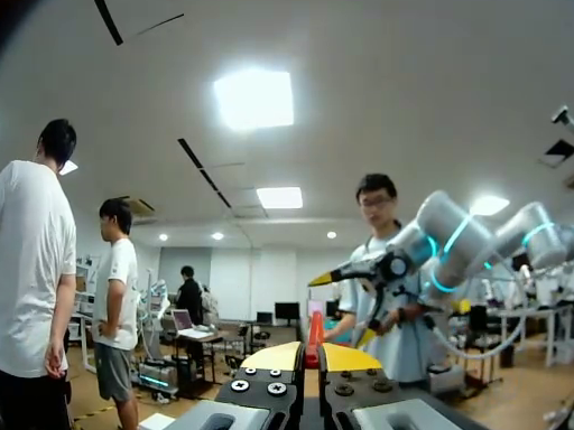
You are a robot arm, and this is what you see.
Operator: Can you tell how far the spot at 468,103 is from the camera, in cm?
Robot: 149.0
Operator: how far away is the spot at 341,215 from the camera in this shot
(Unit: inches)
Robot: 156.3
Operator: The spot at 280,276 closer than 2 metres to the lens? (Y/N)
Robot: N
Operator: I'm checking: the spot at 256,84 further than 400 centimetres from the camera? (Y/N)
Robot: N
